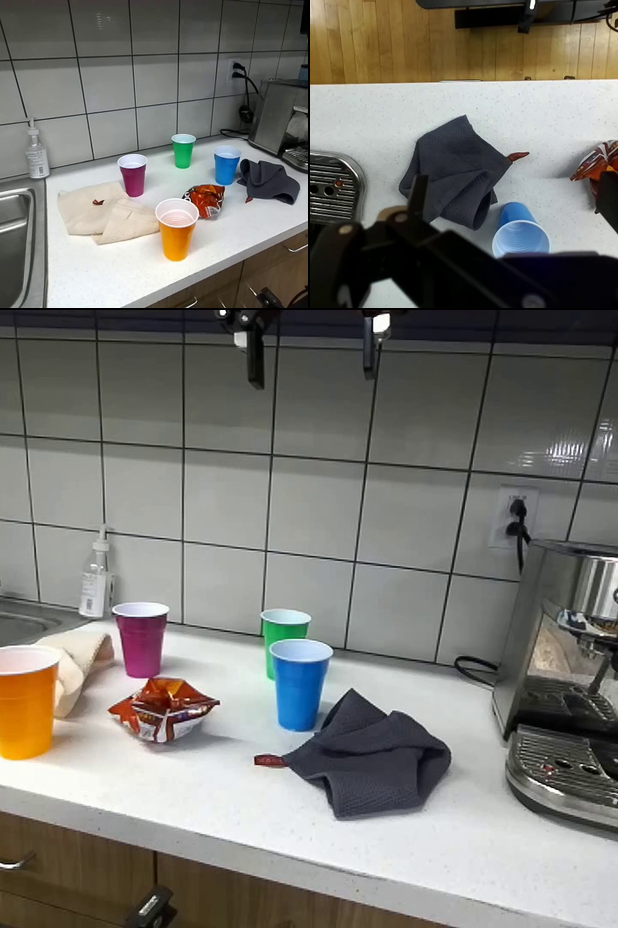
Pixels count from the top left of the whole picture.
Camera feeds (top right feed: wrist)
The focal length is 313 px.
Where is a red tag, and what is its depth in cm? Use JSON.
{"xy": [518, 157], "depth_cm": 57.1}
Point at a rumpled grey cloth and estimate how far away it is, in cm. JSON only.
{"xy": [459, 158], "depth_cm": 57.2}
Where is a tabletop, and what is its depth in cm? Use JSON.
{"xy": [350, 107], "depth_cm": 59.1}
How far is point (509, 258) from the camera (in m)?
0.097
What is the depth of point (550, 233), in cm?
61.0
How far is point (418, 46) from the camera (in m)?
1.382
